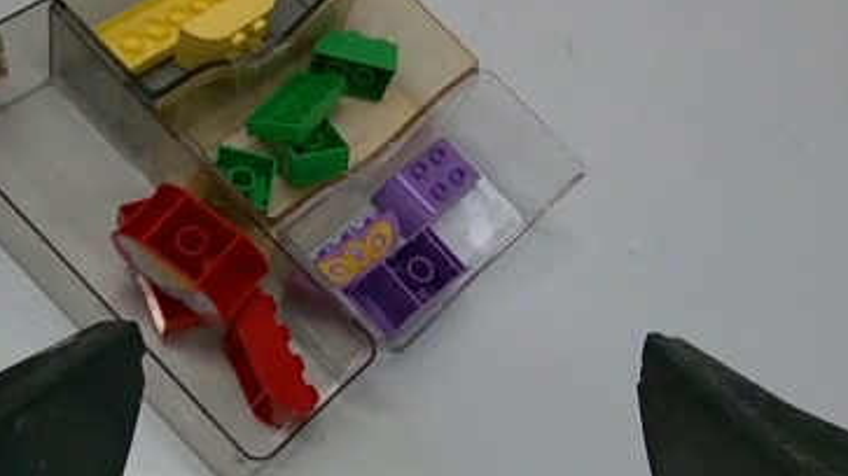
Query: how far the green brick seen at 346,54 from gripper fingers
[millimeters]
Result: 377
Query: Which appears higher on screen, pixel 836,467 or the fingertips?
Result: the fingertips
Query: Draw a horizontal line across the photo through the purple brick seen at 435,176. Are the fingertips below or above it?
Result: below
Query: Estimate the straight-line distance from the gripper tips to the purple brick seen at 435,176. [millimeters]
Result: 360
